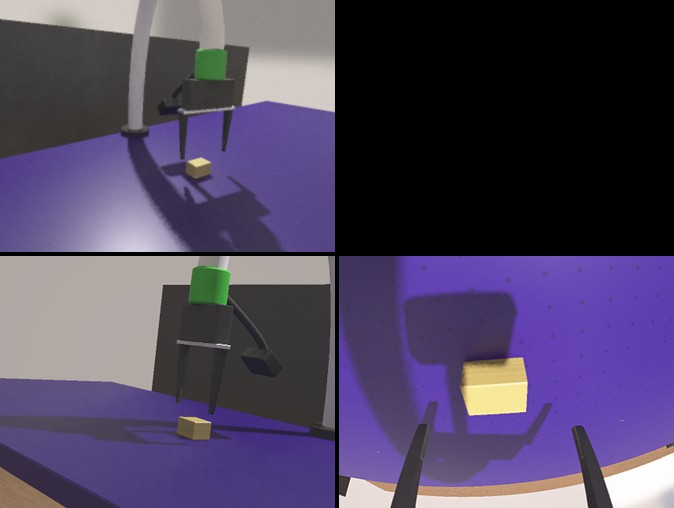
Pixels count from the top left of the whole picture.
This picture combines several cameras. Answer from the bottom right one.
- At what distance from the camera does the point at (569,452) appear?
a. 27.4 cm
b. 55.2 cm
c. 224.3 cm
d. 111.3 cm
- a.
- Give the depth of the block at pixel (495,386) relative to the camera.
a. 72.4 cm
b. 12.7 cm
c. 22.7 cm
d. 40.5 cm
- b.
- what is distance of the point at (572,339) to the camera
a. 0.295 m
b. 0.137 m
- b.
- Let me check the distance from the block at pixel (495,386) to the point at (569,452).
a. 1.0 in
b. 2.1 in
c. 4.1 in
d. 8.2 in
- d.
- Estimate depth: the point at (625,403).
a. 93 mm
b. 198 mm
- b.
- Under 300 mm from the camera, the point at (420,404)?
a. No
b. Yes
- b.
